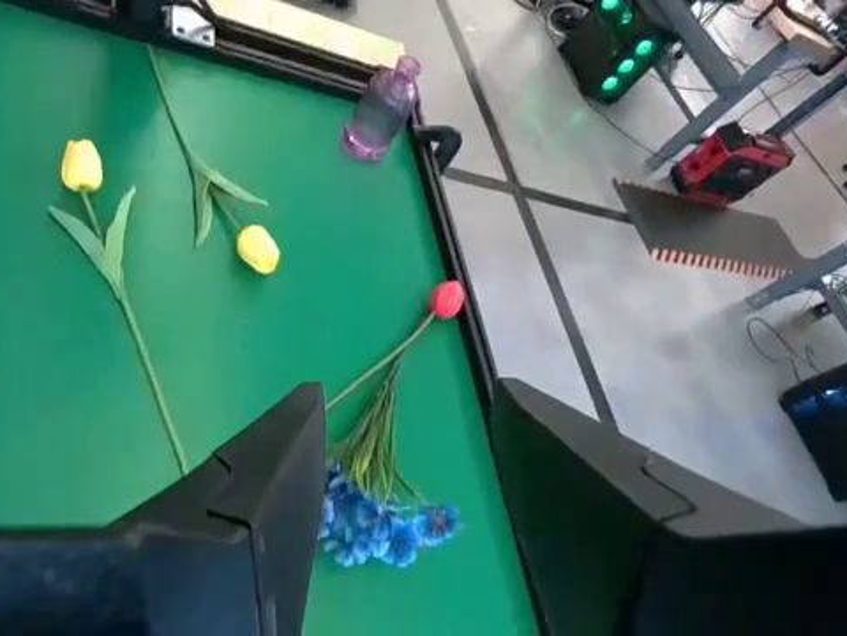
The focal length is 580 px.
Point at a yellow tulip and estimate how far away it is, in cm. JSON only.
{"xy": [260, 253], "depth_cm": 55.4}
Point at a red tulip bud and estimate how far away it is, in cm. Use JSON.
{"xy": [447, 299], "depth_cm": 63.2}
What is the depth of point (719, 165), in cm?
293.1
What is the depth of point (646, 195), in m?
2.918
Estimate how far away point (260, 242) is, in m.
0.556
